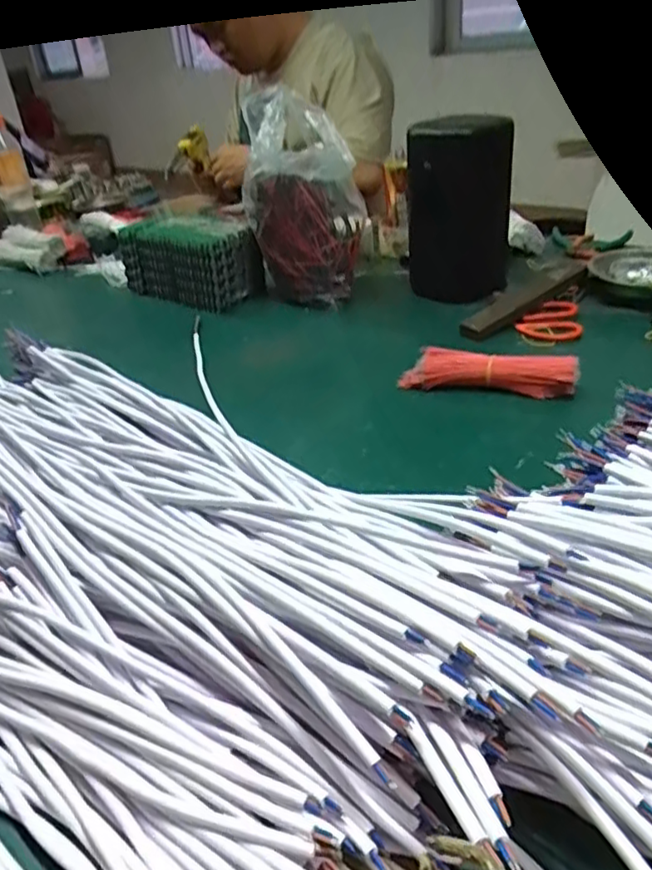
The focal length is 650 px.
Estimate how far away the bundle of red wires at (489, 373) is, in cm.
65.6
